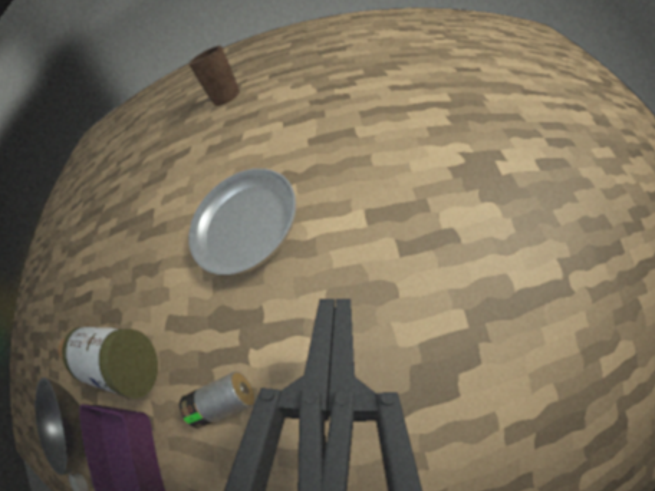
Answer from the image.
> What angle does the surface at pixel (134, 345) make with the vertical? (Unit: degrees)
0 deg
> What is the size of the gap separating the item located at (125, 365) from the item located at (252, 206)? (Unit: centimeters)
7.7 cm
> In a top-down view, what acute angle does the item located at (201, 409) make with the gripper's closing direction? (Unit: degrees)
29 deg
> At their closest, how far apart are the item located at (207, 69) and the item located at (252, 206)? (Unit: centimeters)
18.7 cm
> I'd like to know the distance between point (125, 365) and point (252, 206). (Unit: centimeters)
17.0 cm
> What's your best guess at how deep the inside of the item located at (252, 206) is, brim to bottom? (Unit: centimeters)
1.3 cm
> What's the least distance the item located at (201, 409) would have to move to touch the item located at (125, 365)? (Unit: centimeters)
4.5 cm
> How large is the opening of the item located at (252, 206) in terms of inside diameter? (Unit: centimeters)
9.7 cm
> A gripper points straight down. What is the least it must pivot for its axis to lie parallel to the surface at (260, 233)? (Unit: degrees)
90 deg
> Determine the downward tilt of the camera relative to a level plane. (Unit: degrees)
61 deg
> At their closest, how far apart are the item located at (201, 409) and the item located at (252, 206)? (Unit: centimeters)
6.9 cm
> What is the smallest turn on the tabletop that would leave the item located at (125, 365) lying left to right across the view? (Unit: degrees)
3 deg
